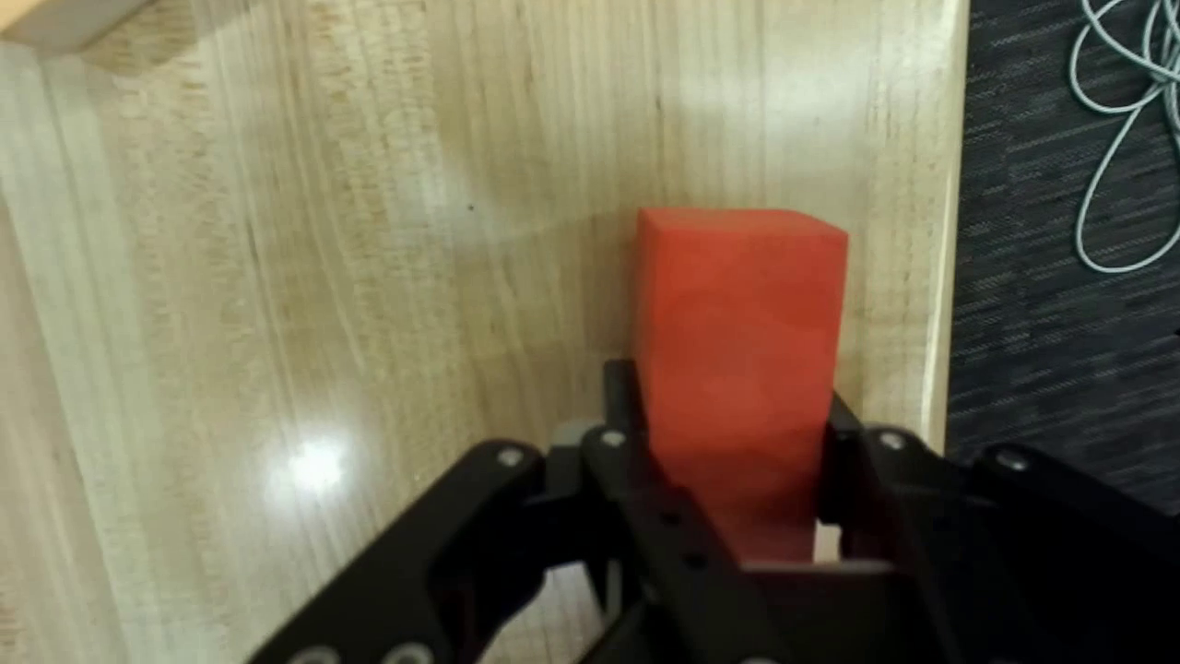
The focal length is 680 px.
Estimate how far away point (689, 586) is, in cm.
8.2
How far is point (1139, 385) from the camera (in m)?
1.272
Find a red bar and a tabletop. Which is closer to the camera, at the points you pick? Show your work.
Red bar: pixel (741, 304), depth: about 13.3 cm
Tabletop: pixel (415, 277), depth: about 17.4 cm
Compare the depths: 13.3 < 17.4
Closer: red bar
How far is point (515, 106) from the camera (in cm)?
16.6
